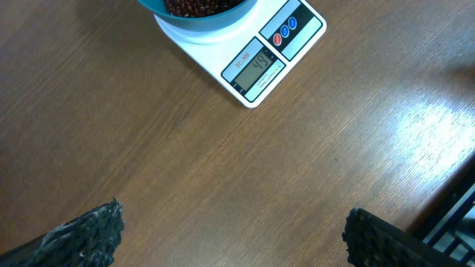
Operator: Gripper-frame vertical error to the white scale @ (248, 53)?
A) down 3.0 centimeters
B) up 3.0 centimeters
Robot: B
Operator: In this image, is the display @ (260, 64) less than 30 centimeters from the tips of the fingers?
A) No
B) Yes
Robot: B
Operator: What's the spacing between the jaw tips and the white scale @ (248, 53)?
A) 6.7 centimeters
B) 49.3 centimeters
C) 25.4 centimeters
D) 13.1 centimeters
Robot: C
